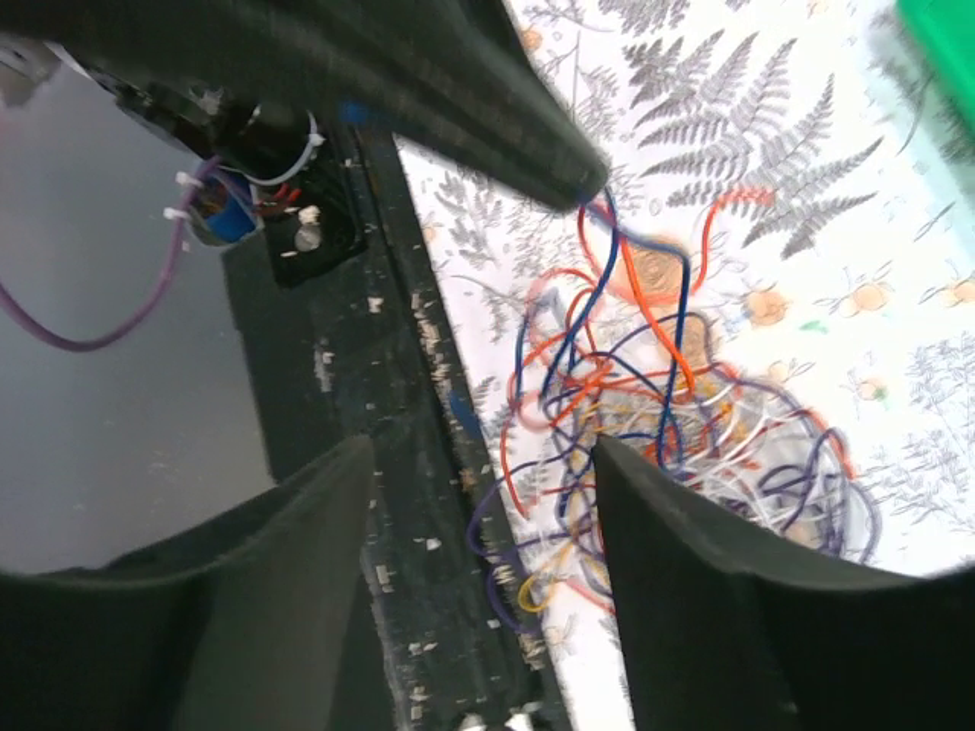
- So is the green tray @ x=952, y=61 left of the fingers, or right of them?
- Right
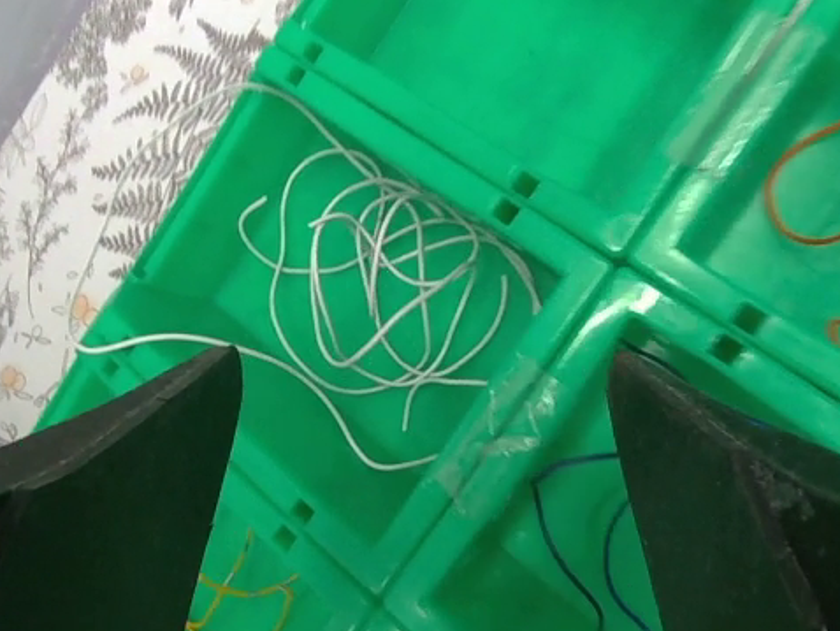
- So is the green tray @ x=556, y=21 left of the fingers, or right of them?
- Right
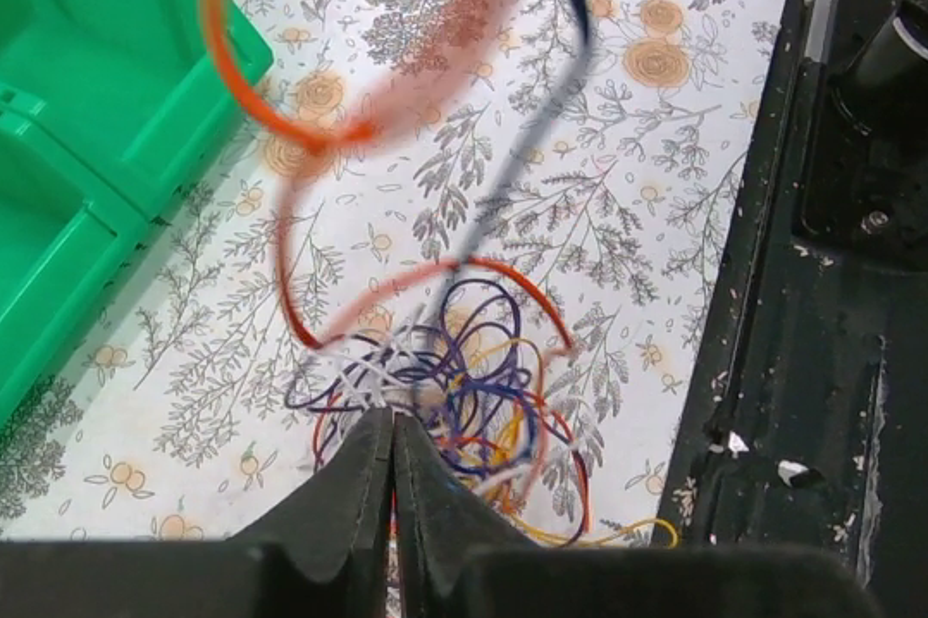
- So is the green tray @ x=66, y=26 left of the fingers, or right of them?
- Left
